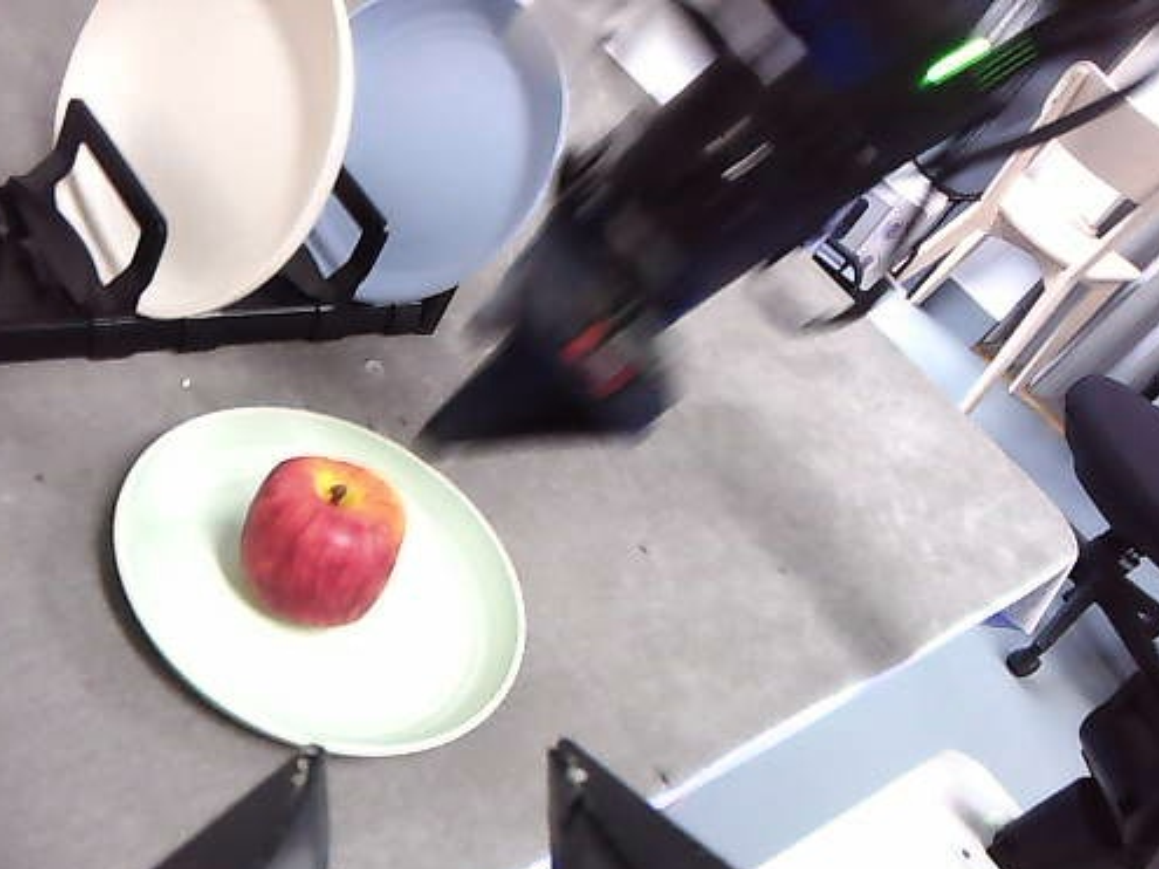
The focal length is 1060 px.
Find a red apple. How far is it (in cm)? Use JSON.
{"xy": [321, 539], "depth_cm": 44.1}
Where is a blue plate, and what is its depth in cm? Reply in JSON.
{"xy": [457, 132], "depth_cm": 63.3}
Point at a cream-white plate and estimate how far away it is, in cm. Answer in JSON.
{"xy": [197, 141], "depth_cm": 55.3}
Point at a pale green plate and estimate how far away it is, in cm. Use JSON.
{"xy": [434, 654], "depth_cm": 50.7}
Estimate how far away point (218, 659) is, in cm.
45.3
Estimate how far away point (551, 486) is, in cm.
64.2
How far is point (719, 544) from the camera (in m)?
0.682
